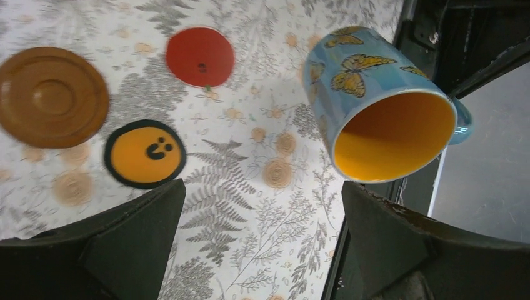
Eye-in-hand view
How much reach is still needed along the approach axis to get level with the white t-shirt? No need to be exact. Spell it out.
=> can't see any white t-shirt
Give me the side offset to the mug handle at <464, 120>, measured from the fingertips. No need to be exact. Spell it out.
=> sixteen centimetres to the right
